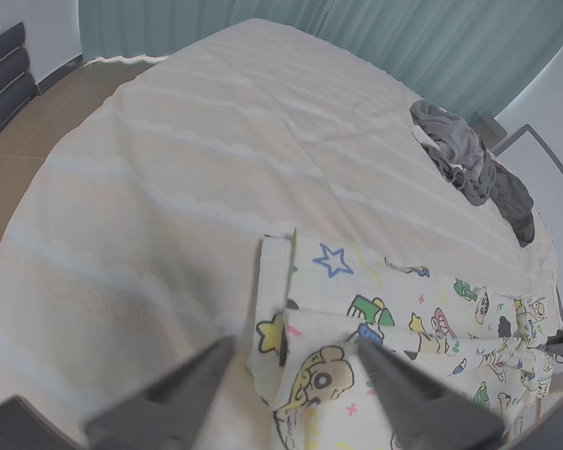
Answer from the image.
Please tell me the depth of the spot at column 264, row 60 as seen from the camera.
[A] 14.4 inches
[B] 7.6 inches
[A] 14.4 inches
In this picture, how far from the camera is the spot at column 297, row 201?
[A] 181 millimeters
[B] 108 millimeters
[A] 181 millimeters
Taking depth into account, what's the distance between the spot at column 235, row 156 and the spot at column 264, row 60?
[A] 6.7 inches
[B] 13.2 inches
[B] 13.2 inches
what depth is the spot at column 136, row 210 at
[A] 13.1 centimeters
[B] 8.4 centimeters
[A] 13.1 centimeters
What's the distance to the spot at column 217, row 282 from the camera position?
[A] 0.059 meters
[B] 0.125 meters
[B] 0.125 meters
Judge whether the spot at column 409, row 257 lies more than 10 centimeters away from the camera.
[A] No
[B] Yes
[B] Yes
